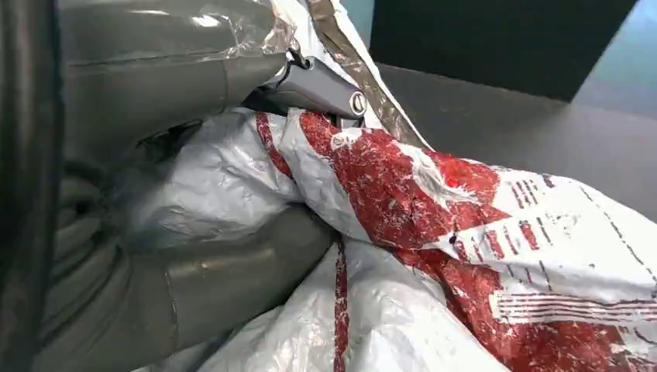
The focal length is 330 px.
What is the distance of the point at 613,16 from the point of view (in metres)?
0.19

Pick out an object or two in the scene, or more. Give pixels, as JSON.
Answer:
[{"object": "parcel", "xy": [466, 232]}]
